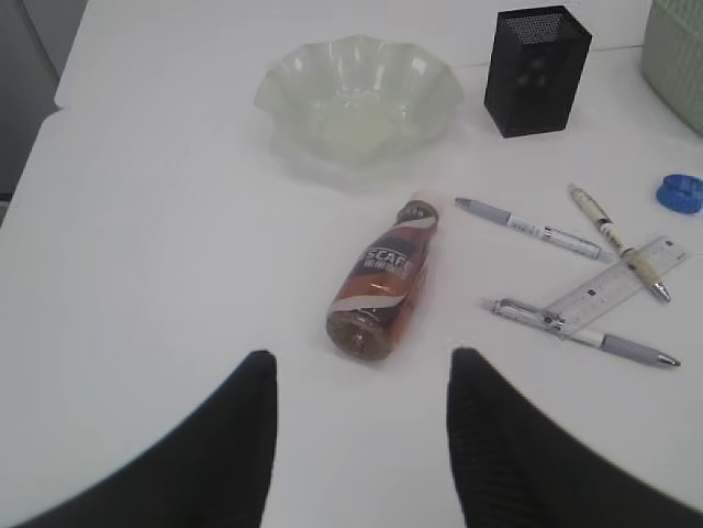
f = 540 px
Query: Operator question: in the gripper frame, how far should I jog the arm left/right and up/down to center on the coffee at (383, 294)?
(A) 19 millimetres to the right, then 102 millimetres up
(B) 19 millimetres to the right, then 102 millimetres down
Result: B
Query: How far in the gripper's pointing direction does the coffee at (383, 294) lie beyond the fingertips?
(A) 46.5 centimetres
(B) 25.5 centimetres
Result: B
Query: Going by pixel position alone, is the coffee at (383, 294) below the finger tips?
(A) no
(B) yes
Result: A
